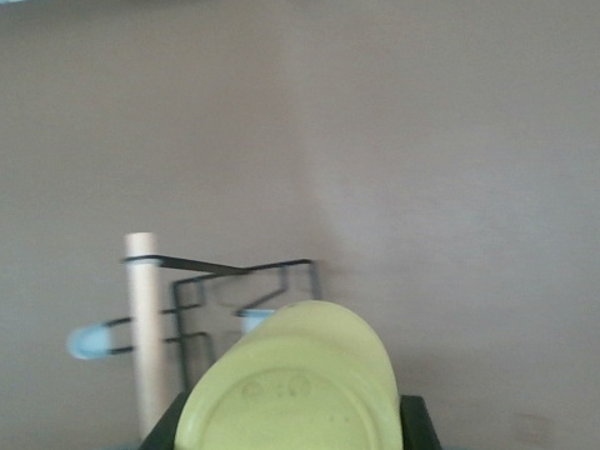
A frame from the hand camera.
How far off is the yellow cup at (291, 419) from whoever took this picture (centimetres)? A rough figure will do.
12 centimetres.
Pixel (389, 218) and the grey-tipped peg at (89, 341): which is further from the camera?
Pixel (389, 218).
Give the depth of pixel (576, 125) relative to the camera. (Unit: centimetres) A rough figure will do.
39 centimetres.
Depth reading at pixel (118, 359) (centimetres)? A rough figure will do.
46 centimetres.
